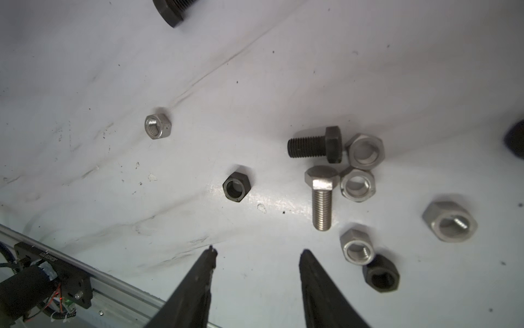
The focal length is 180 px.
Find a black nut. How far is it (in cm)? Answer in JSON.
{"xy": [381, 274], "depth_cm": 15.3}
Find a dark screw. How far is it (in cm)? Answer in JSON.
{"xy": [322, 145], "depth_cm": 13.6}
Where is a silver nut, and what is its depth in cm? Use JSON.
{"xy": [452, 223], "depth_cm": 13.3}
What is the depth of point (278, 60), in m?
0.150
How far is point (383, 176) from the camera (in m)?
0.144
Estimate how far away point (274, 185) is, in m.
0.174
